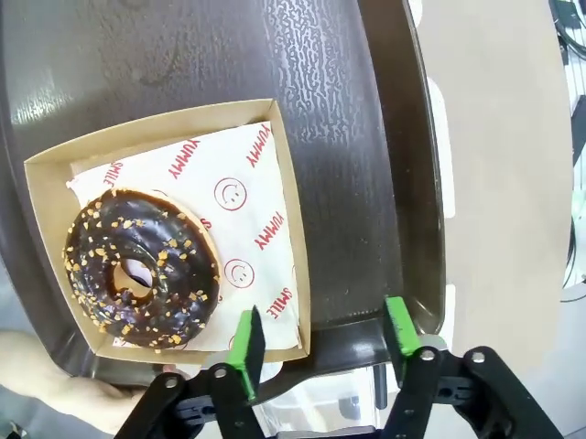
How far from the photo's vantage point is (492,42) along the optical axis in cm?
32.9

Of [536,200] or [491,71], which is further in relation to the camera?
[536,200]

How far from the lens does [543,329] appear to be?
0.47 m

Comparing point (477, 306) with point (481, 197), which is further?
point (477, 306)

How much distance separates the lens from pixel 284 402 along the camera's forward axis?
48.9cm

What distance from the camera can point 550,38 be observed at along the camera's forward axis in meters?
0.32

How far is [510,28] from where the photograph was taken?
32.0 cm

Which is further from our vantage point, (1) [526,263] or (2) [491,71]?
(1) [526,263]

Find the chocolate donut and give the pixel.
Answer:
[142, 267]

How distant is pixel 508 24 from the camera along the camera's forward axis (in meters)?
0.32

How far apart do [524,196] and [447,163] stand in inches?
6.15

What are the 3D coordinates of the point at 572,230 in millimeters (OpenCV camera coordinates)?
(592, 12, 522)

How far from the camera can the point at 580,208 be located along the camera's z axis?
522 mm

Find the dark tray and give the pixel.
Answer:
(348, 137)

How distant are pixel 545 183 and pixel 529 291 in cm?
18.1

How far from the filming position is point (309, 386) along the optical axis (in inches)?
18.50

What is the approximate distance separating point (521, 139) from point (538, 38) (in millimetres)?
157

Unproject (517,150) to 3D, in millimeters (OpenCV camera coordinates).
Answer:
(308, -101, 374)

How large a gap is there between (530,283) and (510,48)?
1.184 ft
